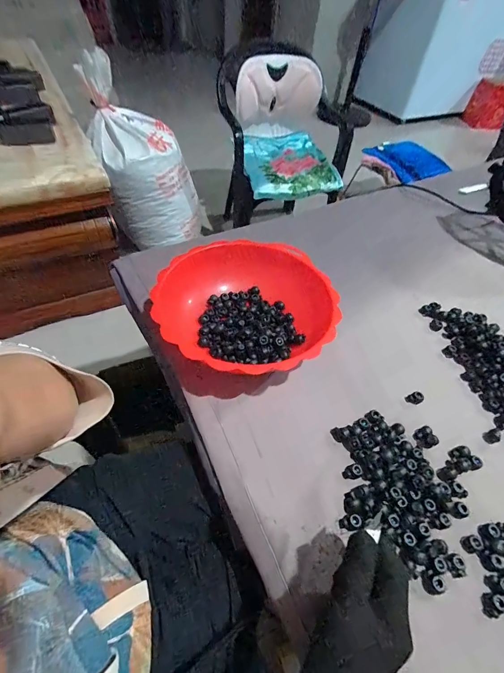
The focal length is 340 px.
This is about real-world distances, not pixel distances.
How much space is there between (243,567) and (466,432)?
0.31m

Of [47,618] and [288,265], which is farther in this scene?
[288,265]

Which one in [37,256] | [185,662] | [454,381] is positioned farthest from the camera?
[37,256]

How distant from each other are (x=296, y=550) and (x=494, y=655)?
0.18 metres

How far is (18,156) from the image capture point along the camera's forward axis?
0.92 metres

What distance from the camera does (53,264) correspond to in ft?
3.49

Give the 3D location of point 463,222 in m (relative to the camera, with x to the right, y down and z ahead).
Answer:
(0.492, -0.264, 0.784)

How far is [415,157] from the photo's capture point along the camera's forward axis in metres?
1.75

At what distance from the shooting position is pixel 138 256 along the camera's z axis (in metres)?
0.60

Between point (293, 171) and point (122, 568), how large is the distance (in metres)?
1.44

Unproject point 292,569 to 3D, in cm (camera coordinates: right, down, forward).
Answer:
(3.8, 21.8, 31.5)

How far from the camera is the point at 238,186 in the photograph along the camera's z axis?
58.11 inches

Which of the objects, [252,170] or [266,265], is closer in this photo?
[266,265]

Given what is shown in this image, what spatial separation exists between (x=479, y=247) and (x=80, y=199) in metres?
0.99

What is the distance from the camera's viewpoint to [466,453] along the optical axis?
0.40 meters

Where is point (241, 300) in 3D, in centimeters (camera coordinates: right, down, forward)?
(-1.6, -5.6, 53.2)

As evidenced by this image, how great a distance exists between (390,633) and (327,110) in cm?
171.9

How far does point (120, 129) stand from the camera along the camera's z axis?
1.12 m

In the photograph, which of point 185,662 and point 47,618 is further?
point 185,662

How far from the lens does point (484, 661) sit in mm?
289

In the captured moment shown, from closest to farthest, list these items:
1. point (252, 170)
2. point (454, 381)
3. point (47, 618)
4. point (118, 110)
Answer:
point (47, 618) → point (454, 381) → point (118, 110) → point (252, 170)

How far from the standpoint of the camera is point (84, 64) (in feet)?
3.76

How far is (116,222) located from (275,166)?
720 mm
